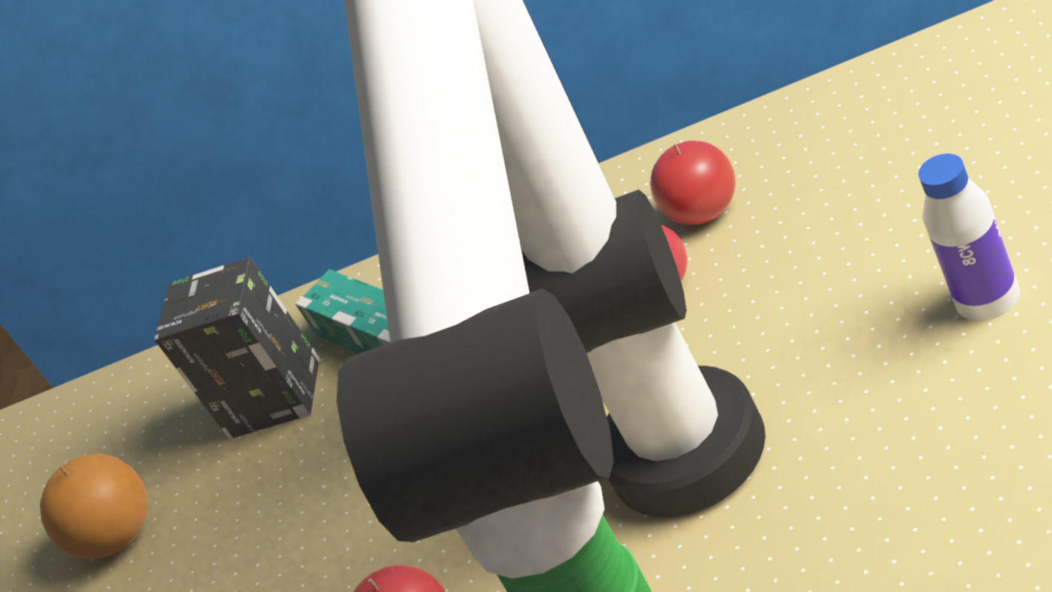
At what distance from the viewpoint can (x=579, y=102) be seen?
183.8 centimetres

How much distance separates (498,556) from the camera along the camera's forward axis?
845 millimetres

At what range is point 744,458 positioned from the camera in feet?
4.17

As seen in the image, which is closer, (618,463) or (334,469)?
(618,463)

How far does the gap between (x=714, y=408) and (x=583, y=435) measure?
0.49 meters

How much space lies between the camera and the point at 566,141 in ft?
3.74

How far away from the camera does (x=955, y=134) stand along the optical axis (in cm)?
144.8

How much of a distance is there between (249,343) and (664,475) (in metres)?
0.38

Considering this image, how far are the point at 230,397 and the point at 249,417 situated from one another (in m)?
0.03

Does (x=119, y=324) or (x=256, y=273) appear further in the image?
(x=119, y=324)

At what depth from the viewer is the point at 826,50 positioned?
5.997 feet

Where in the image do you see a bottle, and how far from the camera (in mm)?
[966, 240], 1249 mm

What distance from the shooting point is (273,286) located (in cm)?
194.2

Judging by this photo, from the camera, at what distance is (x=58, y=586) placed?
150.2cm

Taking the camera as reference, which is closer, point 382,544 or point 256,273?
point 382,544

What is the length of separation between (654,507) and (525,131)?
0.975 feet

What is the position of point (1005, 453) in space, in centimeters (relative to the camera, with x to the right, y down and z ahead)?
(30.4, 10.0, 120.7)

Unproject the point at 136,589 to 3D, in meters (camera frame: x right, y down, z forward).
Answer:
(-0.299, 0.225, 1.460)
